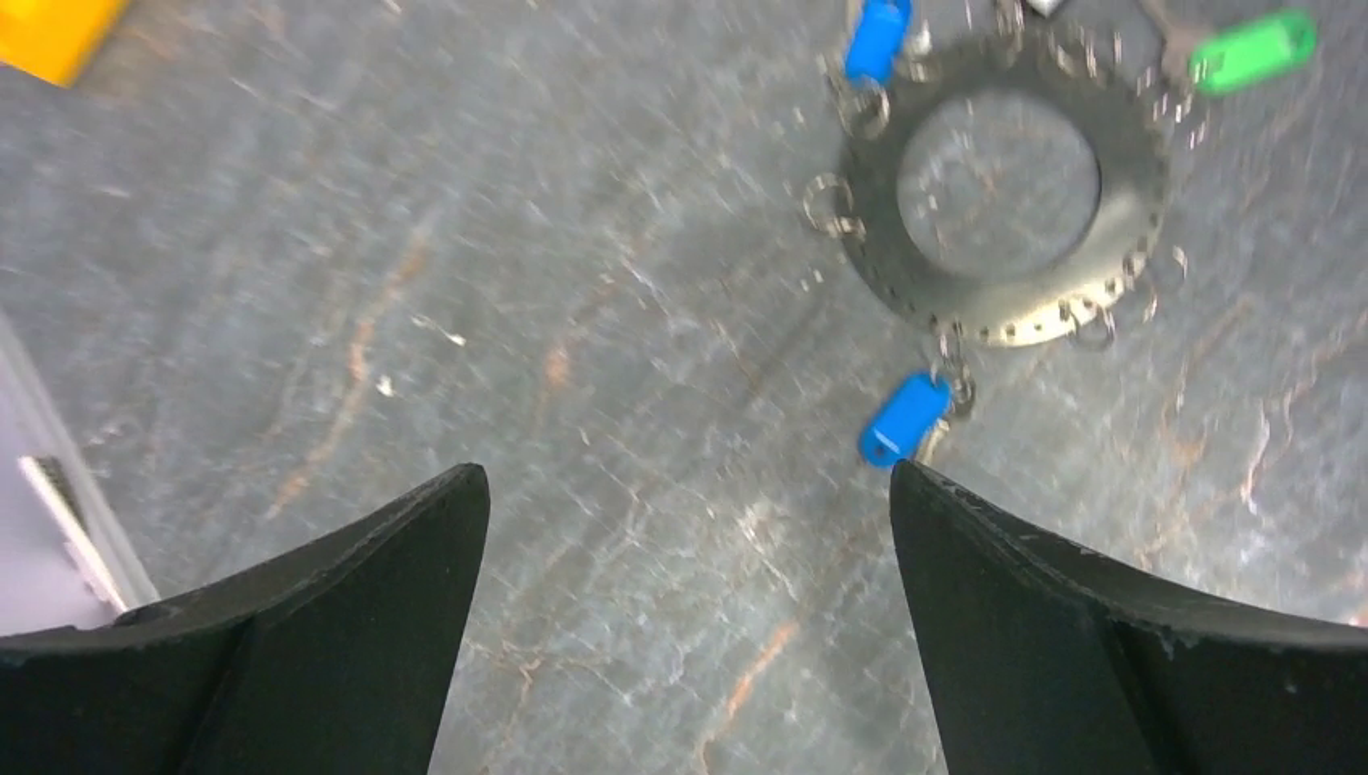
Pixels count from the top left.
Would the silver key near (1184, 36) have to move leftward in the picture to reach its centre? yes
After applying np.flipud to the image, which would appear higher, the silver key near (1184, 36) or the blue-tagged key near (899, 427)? the blue-tagged key
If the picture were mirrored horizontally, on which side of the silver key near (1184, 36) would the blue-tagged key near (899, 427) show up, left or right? right
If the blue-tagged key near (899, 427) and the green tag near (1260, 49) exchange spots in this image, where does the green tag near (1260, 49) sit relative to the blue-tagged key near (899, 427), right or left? left
